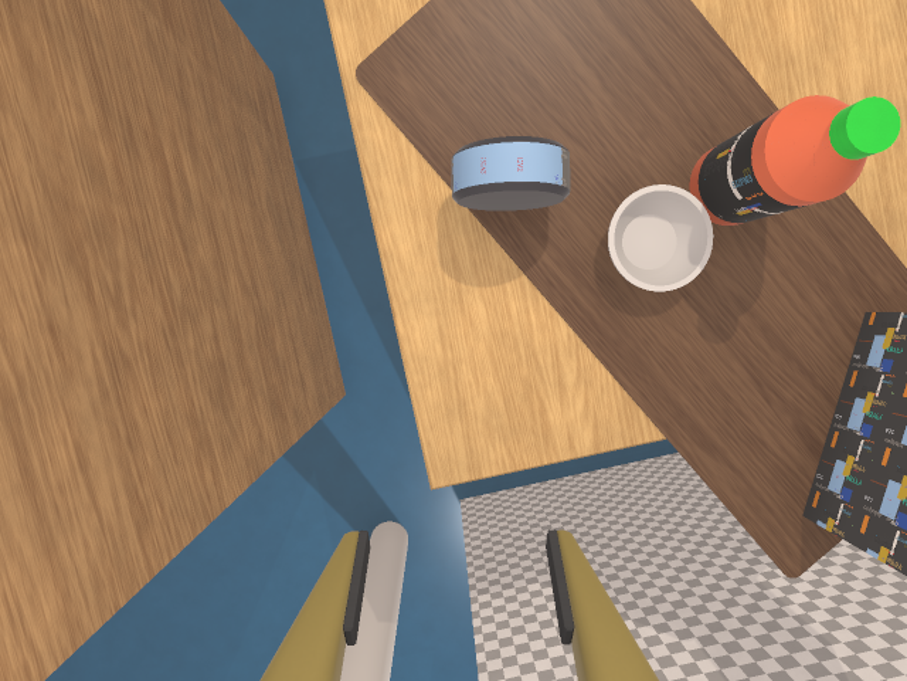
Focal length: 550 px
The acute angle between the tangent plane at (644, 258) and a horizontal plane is 0°.
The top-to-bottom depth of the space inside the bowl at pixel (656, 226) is 23 millimetres.
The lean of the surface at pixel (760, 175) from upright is 0°.
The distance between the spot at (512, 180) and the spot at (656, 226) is 152 millimetres.
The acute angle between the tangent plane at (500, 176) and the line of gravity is 74°.
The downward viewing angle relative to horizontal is 86°.
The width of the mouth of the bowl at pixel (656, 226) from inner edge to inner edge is 72 millimetres.
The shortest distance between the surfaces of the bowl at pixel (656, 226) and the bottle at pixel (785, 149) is 7 millimetres.
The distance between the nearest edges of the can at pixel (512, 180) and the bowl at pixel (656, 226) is 42 millimetres.
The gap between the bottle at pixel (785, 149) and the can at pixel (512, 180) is 108 millimetres.
